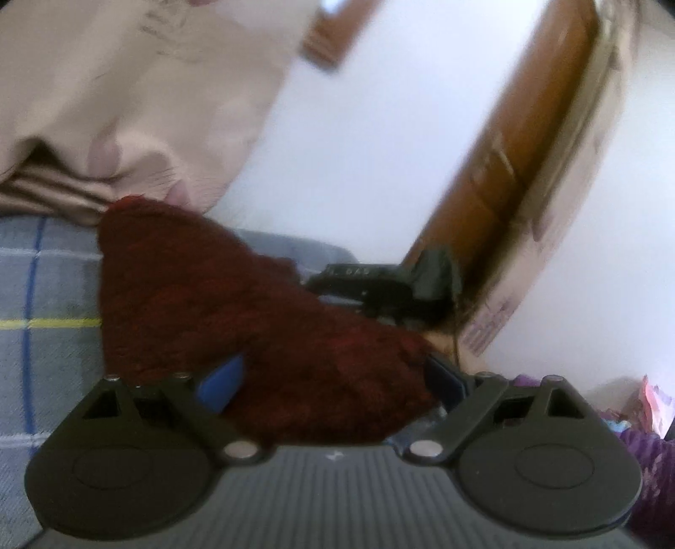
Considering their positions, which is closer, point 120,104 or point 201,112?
point 120,104

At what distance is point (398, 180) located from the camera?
0.715m

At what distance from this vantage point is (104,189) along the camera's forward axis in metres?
0.303

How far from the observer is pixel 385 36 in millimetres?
430

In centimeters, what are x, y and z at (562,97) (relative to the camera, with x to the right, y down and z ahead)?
(87.0, -69.7, 80.5)

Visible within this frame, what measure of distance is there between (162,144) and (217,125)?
3.32 inches

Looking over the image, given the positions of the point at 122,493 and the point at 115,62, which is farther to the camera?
the point at 115,62

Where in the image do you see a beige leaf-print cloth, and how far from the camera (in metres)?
(127, 85), 0.219 metres

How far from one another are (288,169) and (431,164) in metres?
0.404

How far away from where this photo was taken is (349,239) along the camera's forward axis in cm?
75.9

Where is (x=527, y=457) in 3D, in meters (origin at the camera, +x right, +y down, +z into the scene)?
(0.042, 0.038, 0.050)

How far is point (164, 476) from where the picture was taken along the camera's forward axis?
0.048m

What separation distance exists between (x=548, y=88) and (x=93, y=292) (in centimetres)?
130.5

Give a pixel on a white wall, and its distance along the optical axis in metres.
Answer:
(380, 148), 0.615 metres

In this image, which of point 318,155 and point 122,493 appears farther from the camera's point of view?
point 318,155

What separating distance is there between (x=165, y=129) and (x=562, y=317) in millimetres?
1596

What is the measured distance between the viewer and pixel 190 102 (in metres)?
0.343

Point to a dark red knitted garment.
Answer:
(203,296)

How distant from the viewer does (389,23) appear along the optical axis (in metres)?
0.410

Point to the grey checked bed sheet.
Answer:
[47, 338]

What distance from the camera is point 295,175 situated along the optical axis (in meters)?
0.548
